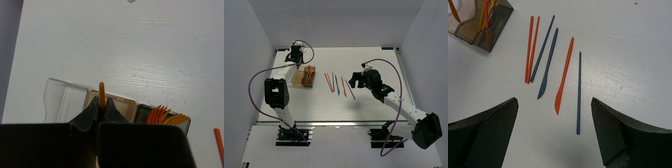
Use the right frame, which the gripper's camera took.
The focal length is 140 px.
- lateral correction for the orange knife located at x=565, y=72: right
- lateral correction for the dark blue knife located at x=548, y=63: left
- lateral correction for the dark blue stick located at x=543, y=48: left
